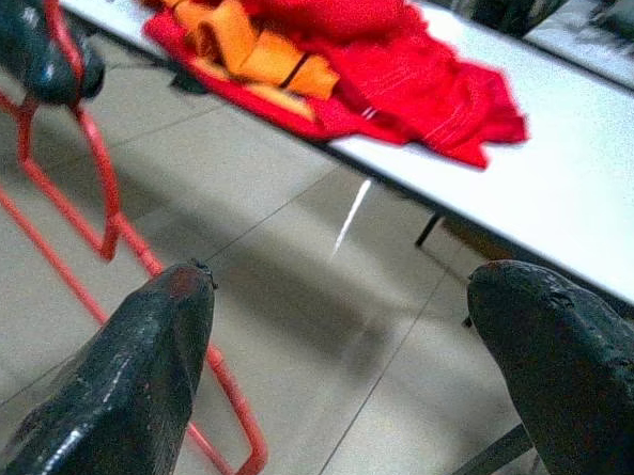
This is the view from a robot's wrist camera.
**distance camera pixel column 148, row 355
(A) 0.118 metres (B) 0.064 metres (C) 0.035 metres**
(B)

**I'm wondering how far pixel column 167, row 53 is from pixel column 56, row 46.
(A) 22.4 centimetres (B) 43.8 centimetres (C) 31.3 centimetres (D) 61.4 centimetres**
(C)

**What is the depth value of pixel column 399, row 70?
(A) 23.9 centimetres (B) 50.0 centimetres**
(B)

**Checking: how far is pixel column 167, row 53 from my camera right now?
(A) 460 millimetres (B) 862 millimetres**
(A)

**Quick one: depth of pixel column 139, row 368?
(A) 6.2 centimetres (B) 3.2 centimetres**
(A)

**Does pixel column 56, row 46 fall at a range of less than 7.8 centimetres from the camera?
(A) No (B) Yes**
(A)

